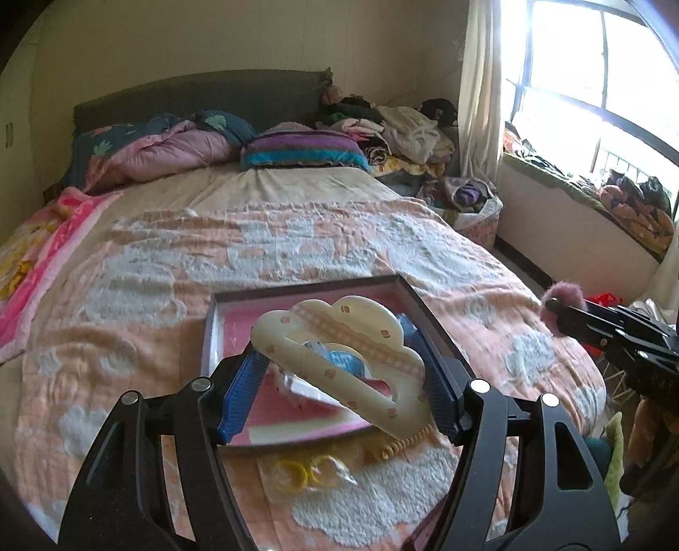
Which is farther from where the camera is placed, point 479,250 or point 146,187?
point 146,187

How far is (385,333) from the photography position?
0.099 metres

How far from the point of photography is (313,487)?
0.178 m

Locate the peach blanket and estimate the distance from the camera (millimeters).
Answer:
(255, 237), 561 millimeters

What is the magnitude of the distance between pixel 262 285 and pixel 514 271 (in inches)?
66.13

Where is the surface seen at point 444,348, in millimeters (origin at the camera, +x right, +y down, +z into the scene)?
(142, 106, 319)

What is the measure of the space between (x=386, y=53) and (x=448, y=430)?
260.0 cm

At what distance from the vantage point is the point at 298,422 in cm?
24.2

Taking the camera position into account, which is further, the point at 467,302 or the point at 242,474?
the point at 467,302

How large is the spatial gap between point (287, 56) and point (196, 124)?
115.9 centimetres

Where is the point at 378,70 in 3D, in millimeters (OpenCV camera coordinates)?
(352, -1760, 1787)

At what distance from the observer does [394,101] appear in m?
2.013

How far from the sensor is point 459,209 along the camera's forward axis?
1433 mm

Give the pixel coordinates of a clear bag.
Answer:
(306,471)

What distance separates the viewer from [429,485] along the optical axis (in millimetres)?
193

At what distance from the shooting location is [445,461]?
0.703 feet

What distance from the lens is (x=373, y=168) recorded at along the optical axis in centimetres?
157.6

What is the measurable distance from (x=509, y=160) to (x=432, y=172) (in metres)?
0.601

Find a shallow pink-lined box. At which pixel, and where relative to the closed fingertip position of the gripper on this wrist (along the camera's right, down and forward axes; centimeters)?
(306,288), offset (-4.9, -0.6, 26.4)

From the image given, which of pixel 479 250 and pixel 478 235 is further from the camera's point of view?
pixel 478 235
